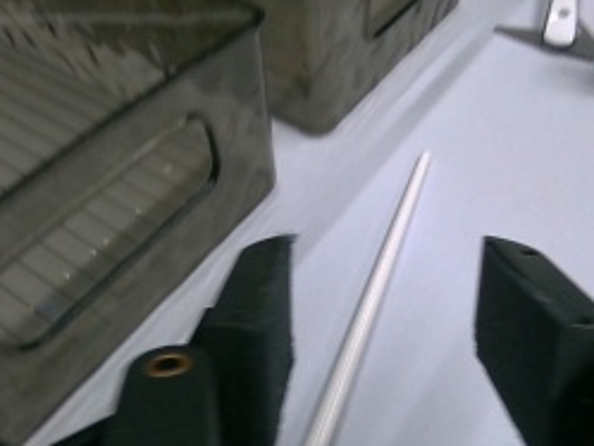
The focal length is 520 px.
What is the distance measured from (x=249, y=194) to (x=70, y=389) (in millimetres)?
94

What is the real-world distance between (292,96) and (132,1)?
72mm

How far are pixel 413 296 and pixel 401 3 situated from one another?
144mm

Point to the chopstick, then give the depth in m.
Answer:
[361,344], 0.179 m

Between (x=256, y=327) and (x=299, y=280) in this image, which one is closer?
(x=256, y=327)

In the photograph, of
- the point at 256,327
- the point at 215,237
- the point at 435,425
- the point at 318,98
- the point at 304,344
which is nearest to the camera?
the point at 256,327

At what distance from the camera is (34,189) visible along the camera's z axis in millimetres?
128

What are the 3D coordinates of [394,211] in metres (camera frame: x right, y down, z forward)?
(0.041, -0.005, 0.216)

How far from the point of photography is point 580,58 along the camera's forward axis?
0.273 m

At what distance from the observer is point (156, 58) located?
0.731ft

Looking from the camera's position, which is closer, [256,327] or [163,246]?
[256,327]

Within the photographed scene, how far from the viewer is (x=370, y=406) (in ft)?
0.544

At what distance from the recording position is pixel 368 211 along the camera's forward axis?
0.217m

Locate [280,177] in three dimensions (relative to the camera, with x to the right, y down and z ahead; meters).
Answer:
(-0.007, -0.020, 0.231)

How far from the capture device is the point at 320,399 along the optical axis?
0.553 feet

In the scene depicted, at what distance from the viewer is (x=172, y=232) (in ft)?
0.592

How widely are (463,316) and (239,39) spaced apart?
0.121 m

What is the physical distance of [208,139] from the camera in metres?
0.174
